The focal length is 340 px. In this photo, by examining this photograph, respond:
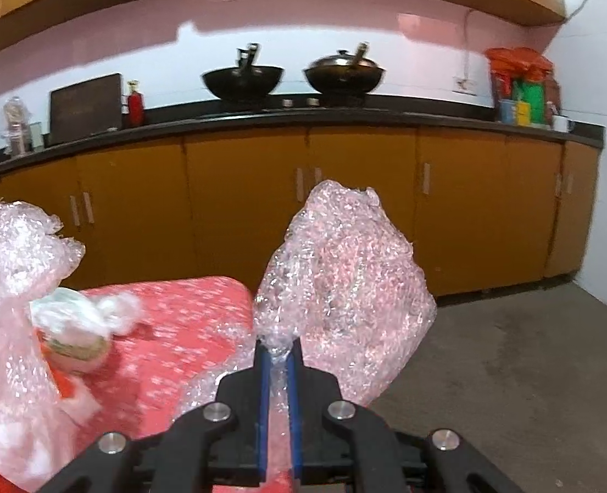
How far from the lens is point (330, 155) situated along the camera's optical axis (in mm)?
1033

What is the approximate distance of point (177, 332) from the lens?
1.301ft

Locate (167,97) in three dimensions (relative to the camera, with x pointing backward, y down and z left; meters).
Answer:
(-1.371, -0.705, 0.616)

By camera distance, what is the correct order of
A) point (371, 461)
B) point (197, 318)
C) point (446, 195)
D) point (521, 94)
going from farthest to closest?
point (521, 94) → point (446, 195) → point (197, 318) → point (371, 461)

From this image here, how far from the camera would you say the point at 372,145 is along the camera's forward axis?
1040mm

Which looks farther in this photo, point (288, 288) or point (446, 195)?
point (446, 195)

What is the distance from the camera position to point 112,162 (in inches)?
36.35

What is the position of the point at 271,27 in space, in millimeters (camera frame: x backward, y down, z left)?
(-1335, -1025, 128)

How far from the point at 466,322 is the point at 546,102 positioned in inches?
50.56

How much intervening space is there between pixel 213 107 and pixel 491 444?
64.52 inches

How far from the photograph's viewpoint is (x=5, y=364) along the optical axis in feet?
0.330

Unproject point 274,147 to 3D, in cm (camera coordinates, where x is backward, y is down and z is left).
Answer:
(-100.0, -30.3, 8.4)

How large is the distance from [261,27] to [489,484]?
1.684 metres

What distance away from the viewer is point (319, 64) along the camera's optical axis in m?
1.154

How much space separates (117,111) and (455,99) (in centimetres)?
169.8

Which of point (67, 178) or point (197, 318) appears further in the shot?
point (67, 178)

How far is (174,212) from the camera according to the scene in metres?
1.016

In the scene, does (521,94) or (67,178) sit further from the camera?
(521,94)

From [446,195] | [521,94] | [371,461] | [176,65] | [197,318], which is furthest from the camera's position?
[521,94]

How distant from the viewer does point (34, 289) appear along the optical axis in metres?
0.139

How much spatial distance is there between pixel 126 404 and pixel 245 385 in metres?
0.272

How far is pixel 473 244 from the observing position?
1.228 metres

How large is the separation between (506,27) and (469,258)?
150.1 cm
